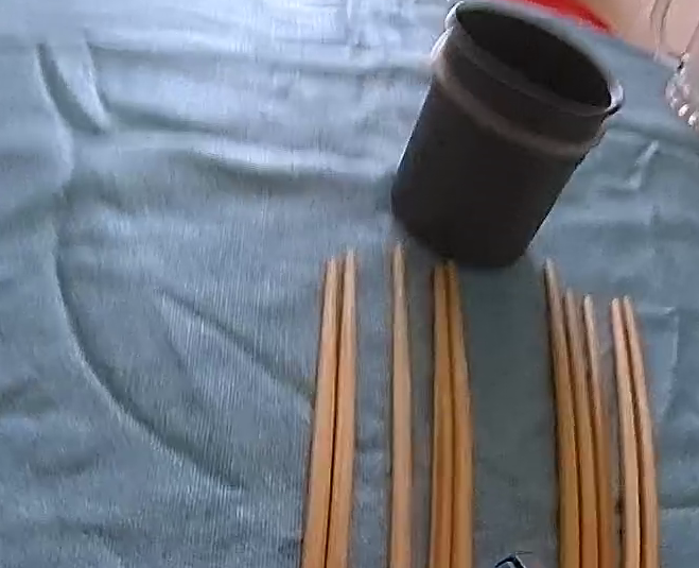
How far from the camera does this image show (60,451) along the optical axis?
19.7cm

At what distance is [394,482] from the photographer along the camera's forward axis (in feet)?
0.720

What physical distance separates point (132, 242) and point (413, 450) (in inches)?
5.66

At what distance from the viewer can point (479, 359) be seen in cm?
27.2

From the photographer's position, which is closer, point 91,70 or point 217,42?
point 91,70

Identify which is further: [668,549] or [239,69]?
[239,69]

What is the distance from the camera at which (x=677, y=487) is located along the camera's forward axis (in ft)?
0.840

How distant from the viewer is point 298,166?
327 mm

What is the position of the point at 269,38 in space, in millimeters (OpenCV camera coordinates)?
(-47, -165, 416)

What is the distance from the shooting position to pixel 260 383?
0.236m

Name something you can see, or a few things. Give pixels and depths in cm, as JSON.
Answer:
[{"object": "chopsticks", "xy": [399, 543], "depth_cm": 20.4}, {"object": "table", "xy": [29, 341], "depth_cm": 22.2}]

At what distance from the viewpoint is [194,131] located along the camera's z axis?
0.327m

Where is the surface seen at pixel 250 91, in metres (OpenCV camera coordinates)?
(-0.053, -0.112, 0.364)

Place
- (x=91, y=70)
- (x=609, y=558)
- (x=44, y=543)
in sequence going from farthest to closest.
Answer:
(x=91, y=70) → (x=609, y=558) → (x=44, y=543)

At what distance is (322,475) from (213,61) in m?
0.272

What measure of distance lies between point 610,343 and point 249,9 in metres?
0.328

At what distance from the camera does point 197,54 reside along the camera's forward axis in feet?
1.254

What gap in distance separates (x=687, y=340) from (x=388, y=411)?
0.190 metres
